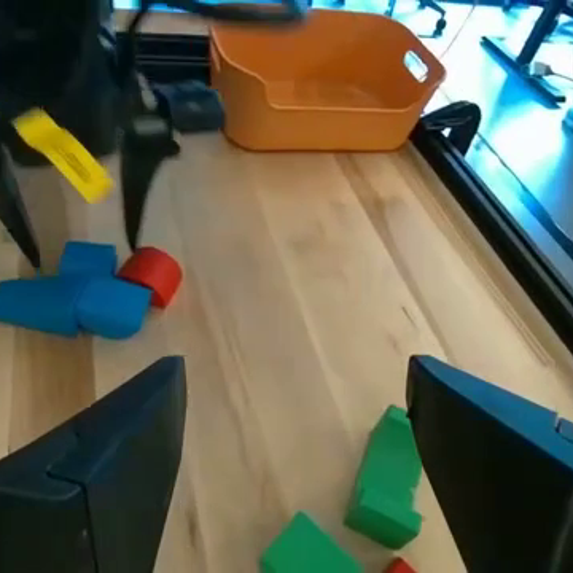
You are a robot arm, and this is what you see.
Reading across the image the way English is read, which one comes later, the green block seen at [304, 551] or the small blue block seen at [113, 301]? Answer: the green block
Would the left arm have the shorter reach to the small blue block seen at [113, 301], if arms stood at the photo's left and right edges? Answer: yes
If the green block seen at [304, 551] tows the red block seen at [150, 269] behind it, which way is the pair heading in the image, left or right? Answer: right
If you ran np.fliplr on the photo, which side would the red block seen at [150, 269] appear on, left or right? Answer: right
